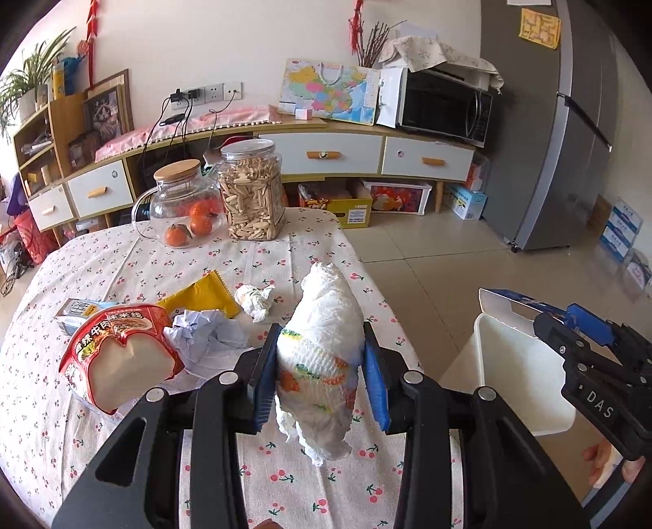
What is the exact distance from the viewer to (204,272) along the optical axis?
337 millimetres

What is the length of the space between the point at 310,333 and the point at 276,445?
0.157 m

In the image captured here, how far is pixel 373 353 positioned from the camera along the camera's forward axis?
0.091 meters

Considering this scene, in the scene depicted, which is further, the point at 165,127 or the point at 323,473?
the point at 165,127

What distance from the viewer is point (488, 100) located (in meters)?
0.708

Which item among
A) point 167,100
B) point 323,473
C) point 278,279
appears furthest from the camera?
point 167,100

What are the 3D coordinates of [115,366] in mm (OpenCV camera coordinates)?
(-150, 71, 127)

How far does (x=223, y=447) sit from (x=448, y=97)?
3.648 ft

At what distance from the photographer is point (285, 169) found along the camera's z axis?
0.884 m

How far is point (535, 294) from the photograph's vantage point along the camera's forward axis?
2.482ft

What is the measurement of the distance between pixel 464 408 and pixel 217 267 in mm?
350

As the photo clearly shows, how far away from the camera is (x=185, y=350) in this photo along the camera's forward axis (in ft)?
0.600

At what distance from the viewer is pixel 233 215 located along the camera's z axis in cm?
37.3

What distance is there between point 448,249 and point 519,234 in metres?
0.429

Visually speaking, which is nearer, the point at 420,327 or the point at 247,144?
the point at 247,144

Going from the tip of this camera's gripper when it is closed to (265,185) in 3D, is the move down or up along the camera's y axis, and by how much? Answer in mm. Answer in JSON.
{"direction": "up", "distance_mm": 156}

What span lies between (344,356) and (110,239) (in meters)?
0.553

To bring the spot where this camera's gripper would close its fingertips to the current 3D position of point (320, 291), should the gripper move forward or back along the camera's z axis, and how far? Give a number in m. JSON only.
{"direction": "back", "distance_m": 0.020}

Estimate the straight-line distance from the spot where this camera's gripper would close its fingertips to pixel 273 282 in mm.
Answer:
207

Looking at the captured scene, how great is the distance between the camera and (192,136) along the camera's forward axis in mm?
722

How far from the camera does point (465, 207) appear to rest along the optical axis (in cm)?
113.3

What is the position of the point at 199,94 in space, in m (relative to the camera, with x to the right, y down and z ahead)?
(-0.542, -0.780, 0.821)

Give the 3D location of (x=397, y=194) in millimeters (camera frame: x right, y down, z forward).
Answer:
(353, -345, 1082)

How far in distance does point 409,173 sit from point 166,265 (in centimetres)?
97.8

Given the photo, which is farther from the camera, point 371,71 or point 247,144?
point 371,71

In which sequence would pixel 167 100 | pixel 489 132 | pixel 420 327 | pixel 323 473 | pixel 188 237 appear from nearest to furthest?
pixel 323 473
pixel 188 237
pixel 420 327
pixel 167 100
pixel 489 132

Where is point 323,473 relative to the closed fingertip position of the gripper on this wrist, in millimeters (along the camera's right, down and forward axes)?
(2, 135, 27)
